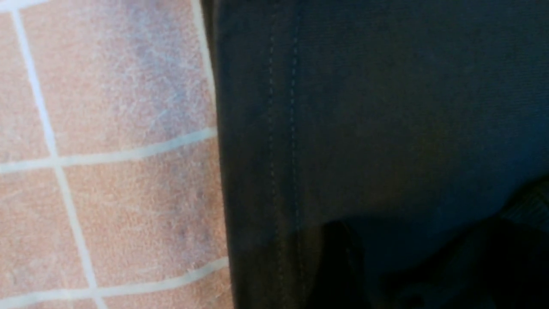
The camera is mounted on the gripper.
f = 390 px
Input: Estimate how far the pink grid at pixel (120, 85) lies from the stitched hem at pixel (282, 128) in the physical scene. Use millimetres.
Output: approximately 45 mm
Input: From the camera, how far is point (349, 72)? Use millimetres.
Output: approximately 101 mm
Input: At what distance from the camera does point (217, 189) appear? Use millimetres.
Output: approximately 110 mm
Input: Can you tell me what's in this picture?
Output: It's a close-up of dark fabric with a stitched edge, lying on a pinkish surface with a pale grid pattern.
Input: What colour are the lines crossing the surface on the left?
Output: White or very pale
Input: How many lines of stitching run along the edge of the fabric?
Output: There are two lines of stitching.
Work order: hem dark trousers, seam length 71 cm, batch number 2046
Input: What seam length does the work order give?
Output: 71 cm
